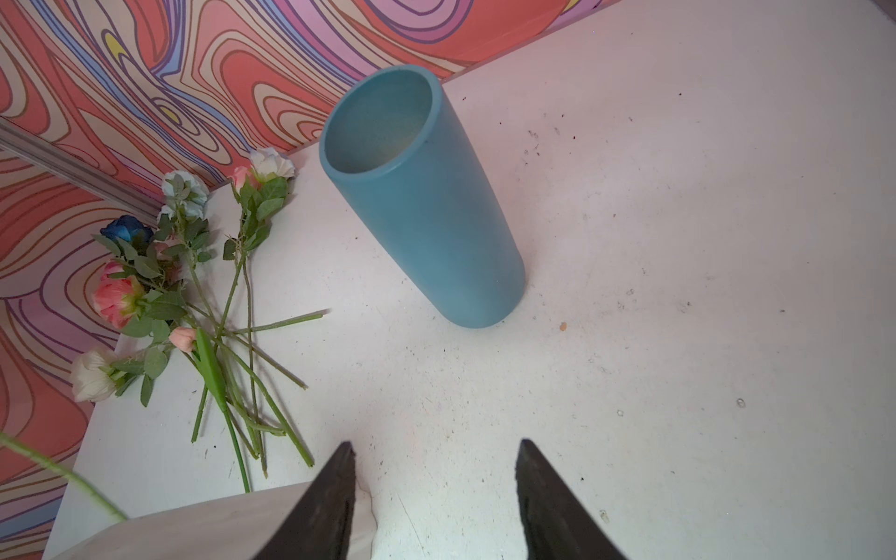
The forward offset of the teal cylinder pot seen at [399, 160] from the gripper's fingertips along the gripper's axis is 4 in.
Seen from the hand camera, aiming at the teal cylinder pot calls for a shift up.
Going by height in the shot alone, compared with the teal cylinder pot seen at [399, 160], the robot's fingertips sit lower.
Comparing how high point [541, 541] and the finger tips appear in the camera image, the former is lower.
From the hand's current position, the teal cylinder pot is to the left.
